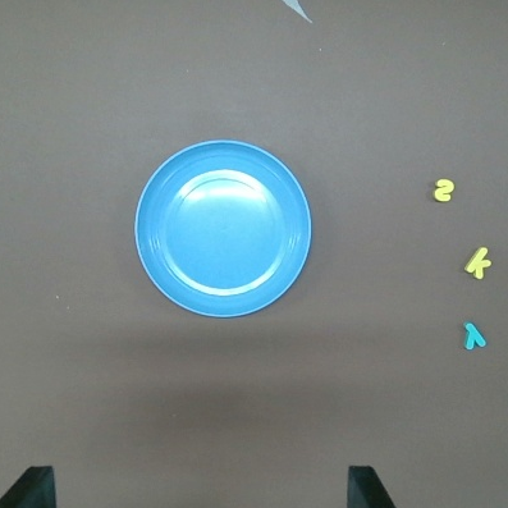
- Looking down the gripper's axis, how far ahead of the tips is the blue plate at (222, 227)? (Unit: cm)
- 41.7 centimetres.
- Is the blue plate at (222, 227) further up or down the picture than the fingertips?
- Up.
